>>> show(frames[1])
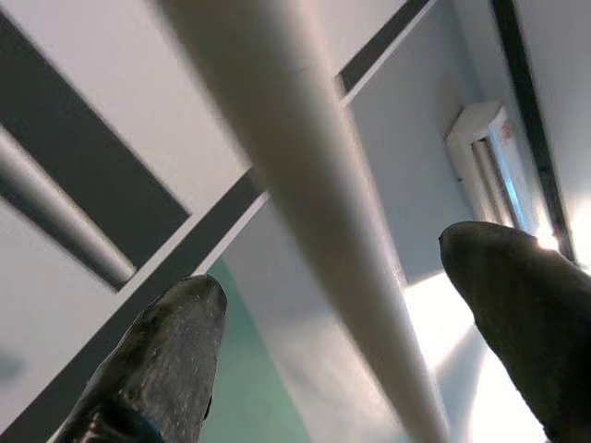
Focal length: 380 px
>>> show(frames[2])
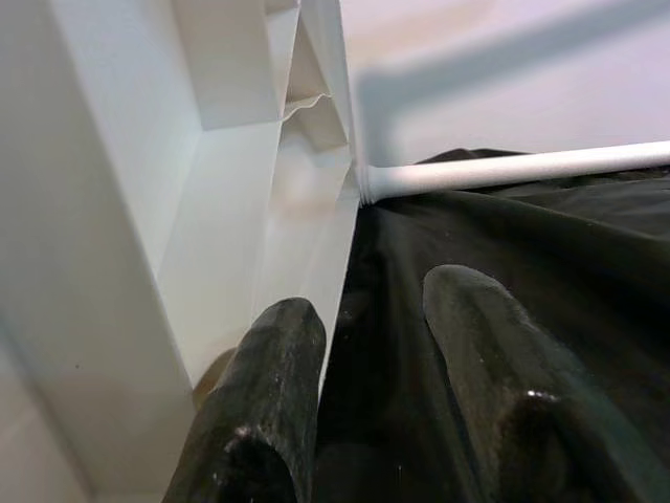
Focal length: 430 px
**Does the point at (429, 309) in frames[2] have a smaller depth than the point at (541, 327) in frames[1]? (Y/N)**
N.

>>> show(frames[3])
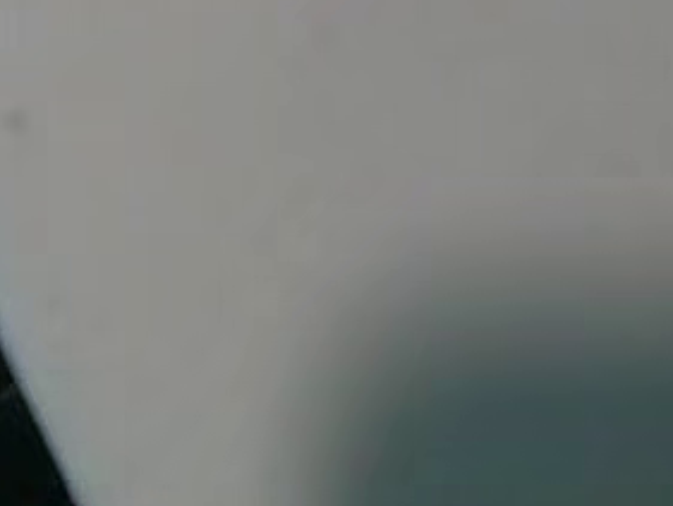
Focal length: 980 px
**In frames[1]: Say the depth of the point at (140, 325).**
0.068 metres.

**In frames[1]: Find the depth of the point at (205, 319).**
0.084 metres.

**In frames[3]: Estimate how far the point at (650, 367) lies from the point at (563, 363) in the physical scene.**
0.005 metres.

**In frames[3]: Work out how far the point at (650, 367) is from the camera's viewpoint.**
0.061 metres.

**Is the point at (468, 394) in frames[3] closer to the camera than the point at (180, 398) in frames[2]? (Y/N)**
Y.

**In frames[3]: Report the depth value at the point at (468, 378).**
0.062 metres.

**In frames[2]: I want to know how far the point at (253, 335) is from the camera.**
0.075 metres.

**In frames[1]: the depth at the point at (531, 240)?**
0.077 metres.

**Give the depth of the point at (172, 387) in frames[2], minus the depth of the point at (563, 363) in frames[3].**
0.023 metres.

